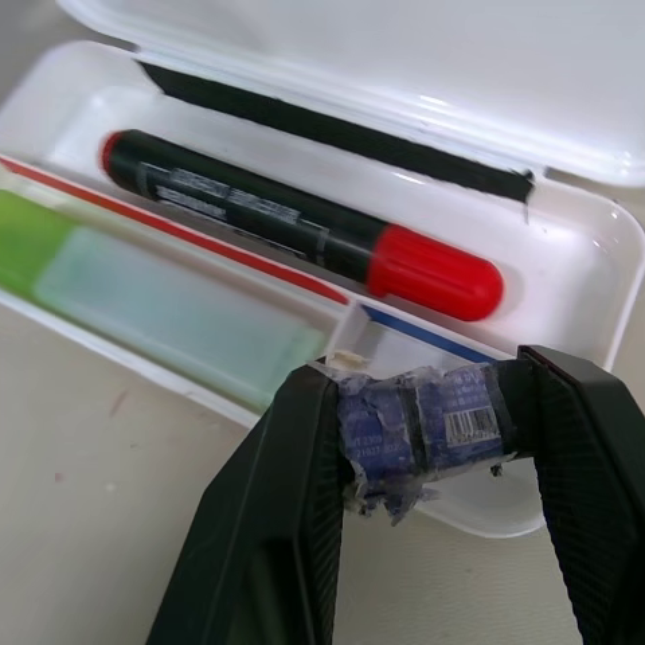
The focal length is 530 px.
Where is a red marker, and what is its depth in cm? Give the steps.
Pixel: (307, 229)
Edges: (290, 251), (311, 194)
Size in the image = √((311 − 290)² + (251 − 194)²) = 61 px
True size ≈ 1.7 cm
Depth = focal length × true size / size in the image = 530 × 1.7 / 61 = 14.8 cm
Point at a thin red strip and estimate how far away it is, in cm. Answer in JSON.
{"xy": [171, 223], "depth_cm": 15.1}
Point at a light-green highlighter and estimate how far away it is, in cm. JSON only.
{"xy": [144, 288], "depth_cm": 15.1}
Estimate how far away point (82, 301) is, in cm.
14.9
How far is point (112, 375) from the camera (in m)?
0.16
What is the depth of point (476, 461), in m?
0.08
